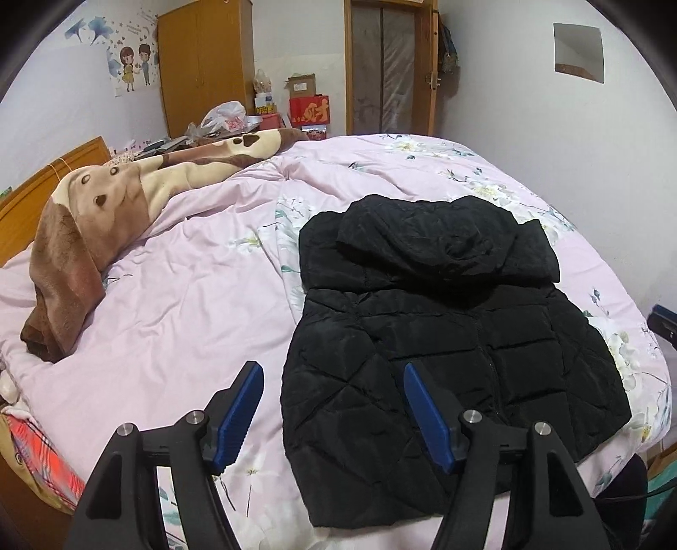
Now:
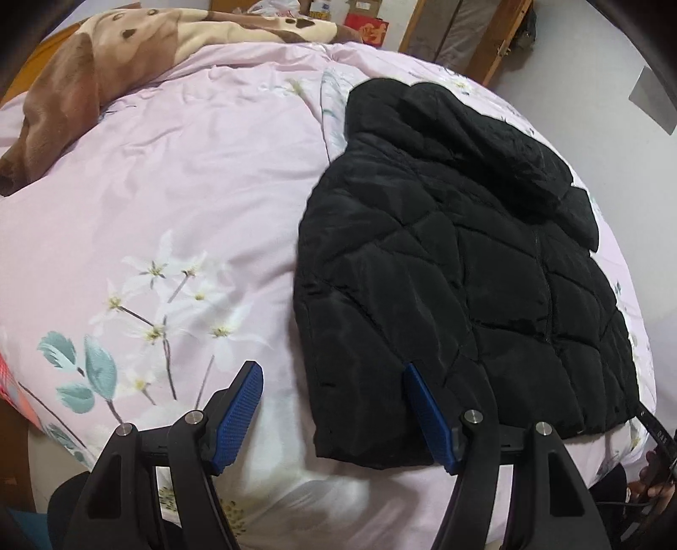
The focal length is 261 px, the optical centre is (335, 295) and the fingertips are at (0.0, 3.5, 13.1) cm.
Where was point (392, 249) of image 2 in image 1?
[338, 406]
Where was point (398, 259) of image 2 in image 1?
[342, 414]
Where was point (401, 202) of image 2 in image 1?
[344, 359]
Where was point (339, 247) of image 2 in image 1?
[302, 417]
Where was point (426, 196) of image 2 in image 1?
[366, 341]
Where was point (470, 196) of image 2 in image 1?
[409, 316]
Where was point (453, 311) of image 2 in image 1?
[392, 431]
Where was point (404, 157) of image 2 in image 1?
[349, 301]
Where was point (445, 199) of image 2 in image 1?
[382, 337]
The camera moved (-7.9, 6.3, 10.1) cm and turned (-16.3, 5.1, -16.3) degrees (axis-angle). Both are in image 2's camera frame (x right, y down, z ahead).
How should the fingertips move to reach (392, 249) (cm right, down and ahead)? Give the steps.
In image 1: (338, 406)
Lens distortion: small
With the camera's turn undone = (338, 406) rotated by (16.3, -5.1, 16.3) degrees = (296, 321)
Disparity in x = 296 - 392 = -96 px
Pixels from centre = 296 - 335 = -39 px
Depth = (focal length * move right - pixels from centre * move ahead) / disparity = (261 * (-7.9) - (-39) * 10.1) / (-96) = (-2061.9 - (-393.9)) / (-96) = -1668 / (-96) = 17.4 cm
Right of the camera: about 3.9 cm
Down from the camera: about -3.2 cm
From the fingertips = (right, down, depth) - fingertips = (3.9, -3.2, 17.4) - (0.0, 3.5, 13.1) = (3.9, -6.7, 4.3) cm
Would closing now pinch that exact spot? no
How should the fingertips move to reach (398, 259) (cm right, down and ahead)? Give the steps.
In image 1: (342, 414)
Lens distortion: small
With the camera's turn undone = (342, 414) rotated by (16.3, -5.1, 16.3) degrees = (298, 328)
Disparity in x = 298 - 398 = -100 px
Pixels from centre = 298 - 335 = -37 px
Depth = (focal length * move right - pixels from centre * move ahead) / disparity = (261 * (-7.9) - (-37) * 10.1) / (-100) = (-2061.9 - (-373.7)) / (-100) = -1688.2 / (-100) = 16.9 cm
Right of the camera = (x - centre x) * depth / focal length = (398 - 335) * 16.9 / 261 = 4.1 cm
Down from the camera = (y - centre y) * depth / focal length = (259 - 295) * 16.9 / 261 = -2.3 cm
From the fingertips = (right, down, depth) - fingertips = (4.1, -2.3, 16.9) - (0.0, 3.5, 13.1) = (4.1, -5.8, 3.8) cm
Would closing now pinch that exact spot? no
